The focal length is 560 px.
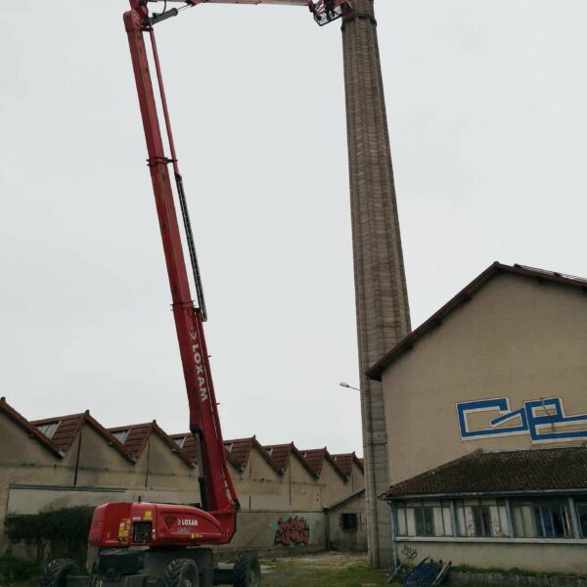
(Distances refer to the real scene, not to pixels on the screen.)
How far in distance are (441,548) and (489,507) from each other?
8.47ft

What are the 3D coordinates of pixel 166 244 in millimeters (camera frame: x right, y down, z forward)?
(-4140, -1614, 18281)

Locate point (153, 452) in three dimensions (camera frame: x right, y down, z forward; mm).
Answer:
(-8054, 9120, 32094)

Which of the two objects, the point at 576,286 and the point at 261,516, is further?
the point at 261,516

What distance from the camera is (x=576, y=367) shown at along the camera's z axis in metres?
22.4

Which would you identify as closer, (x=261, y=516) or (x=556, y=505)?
(x=556, y=505)

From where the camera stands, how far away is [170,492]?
3231 centimetres

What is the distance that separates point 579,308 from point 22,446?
25056 mm

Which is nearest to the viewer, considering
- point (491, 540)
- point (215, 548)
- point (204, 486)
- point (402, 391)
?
point (204, 486)

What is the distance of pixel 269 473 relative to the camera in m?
39.8

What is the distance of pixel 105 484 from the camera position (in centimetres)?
2884

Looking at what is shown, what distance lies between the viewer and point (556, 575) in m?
18.9

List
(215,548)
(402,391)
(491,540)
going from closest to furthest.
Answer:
1. (491,540)
2. (402,391)
3. (215,548)

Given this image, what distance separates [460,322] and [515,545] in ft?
32.1

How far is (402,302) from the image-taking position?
36844 millimetres

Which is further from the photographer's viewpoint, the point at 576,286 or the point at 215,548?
the point at 215,548

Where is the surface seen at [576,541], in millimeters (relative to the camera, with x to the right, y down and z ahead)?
(9603, 8409, 18969)

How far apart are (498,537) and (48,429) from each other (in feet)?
73.8

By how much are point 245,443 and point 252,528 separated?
18.6 ft

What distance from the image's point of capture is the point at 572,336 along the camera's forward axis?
22766 millimetres

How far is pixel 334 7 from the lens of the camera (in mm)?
44094

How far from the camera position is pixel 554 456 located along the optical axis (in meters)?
21.5

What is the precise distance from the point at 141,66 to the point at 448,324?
17218mm
